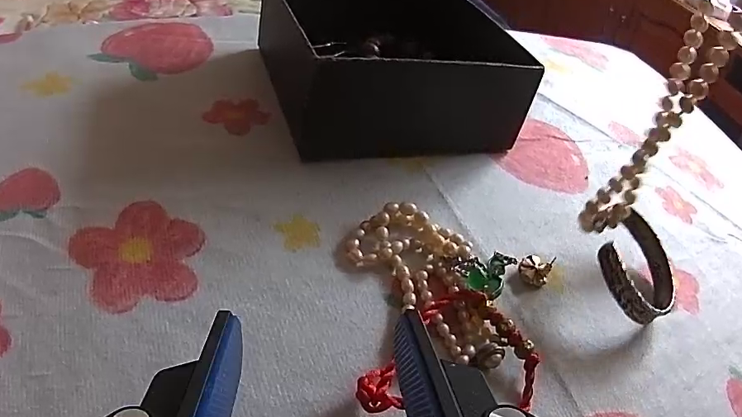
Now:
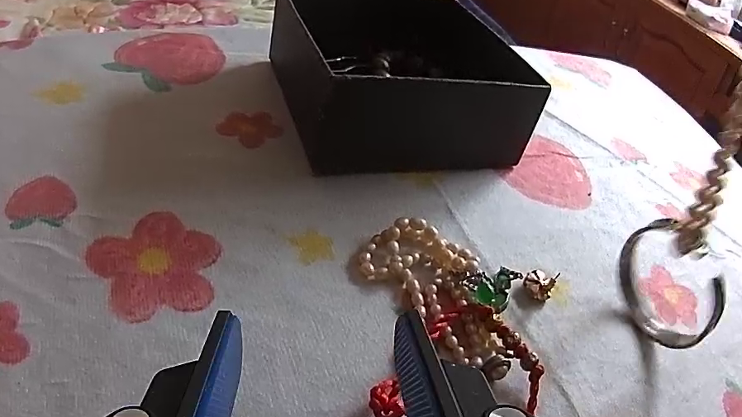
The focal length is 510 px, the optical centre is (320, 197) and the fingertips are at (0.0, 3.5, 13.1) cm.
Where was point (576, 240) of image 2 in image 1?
[572, 224]
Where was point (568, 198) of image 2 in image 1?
[564, 182]
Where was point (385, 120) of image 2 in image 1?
[373, 103]
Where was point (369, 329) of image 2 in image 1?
[357, 318]
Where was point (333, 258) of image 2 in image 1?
[320, 244]
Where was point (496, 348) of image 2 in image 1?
[489, 335]
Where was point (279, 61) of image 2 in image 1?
[267, 48]
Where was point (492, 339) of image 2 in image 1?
[486, 327]
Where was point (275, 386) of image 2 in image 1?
[258, 377]
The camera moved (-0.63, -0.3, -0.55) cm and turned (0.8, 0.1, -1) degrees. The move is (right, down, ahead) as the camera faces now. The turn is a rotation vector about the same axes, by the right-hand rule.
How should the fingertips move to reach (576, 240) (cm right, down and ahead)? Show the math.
In image 1: (572, 224)
Lens distortion: too large to triangulate
Depth ≈ 24.6 cm
Right of the camera ≈ 13.6 cm
Down from the camera ≈ 2.3 cm
Offset = (right, down, depth) − fingertips = (13.6, 2.3, 24.6) − (0.0, 3.5, 13.1) = (13.6, -1.2, 11.5) cm
Between the fingers? no
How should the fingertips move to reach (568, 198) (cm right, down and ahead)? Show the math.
In image 1: (564, 182)
Lens distortion: too large to triangulate
Depth ≈ 27.3 cm
Right of the camera ≈ 14.6 cm
Down from the camera ≈ 0.1 cm
Offset = (right, down, depth) − fingertips = (14.6, 0.1, 27.3) − (0.0, 3.5, 13.1) = (14.6, -3.4, 14.2) cm
Between the fingers? no
